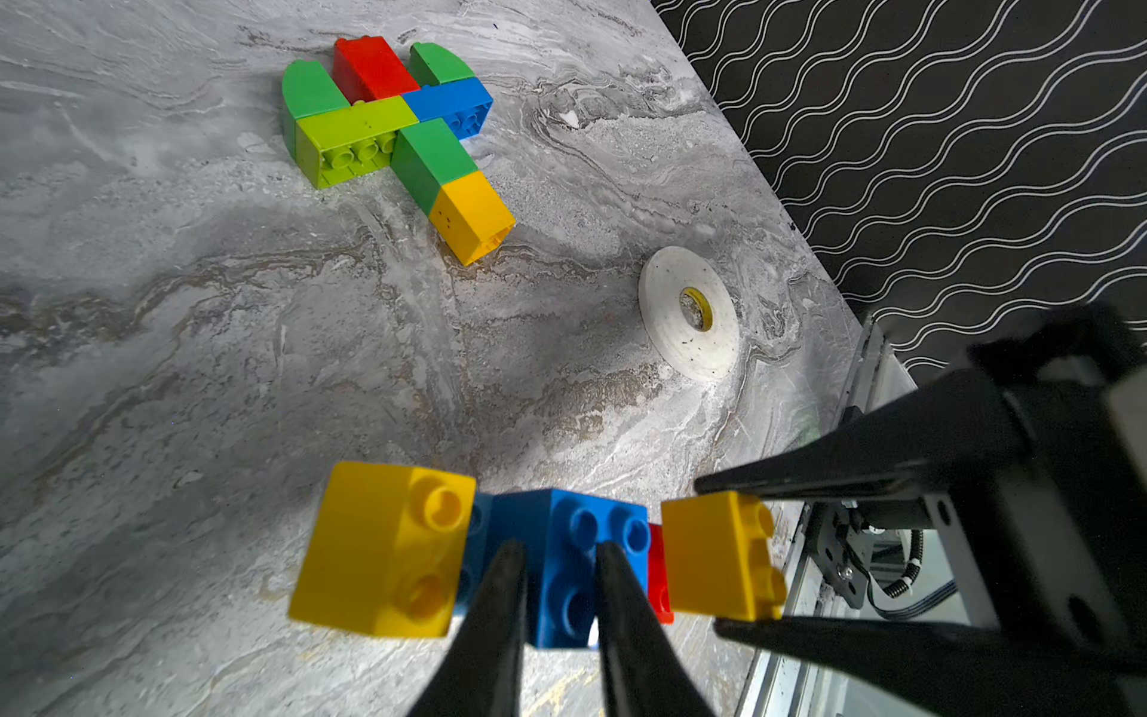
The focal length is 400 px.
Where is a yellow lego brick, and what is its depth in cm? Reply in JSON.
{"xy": [376, 586], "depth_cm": 8.3}
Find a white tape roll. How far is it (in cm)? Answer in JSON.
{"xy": [699, 352], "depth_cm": 34.7}
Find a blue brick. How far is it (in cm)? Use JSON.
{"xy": [559, 521], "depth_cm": 9.5}
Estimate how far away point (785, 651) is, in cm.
10.7
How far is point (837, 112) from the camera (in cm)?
51.7
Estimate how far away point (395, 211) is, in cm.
25.1
